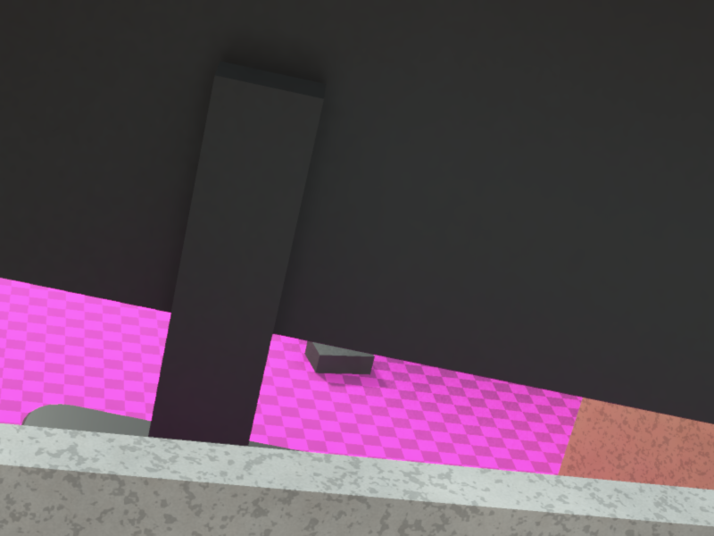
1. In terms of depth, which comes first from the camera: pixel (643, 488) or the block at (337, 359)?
pixel (643, 488)
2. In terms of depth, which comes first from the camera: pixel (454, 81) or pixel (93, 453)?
pixel (93, 453)
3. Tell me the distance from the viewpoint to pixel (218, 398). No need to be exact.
79 cm
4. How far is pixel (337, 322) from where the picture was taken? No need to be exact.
80 cm
